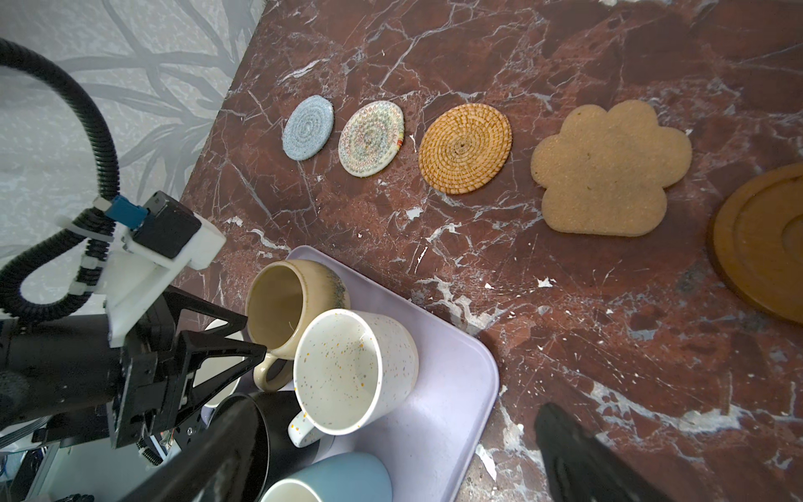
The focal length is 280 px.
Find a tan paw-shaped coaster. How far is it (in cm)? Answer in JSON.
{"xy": [603, 168], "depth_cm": 25.7}
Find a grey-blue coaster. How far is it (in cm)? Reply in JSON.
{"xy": [308, 129], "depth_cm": 46.0}
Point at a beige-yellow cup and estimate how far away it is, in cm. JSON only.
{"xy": [285, 314], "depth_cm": 33.2}
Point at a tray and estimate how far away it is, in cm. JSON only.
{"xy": [422, 440], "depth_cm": 27.5}
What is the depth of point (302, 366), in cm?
25.2
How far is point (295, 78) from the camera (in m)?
0.52
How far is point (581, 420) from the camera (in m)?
0.23
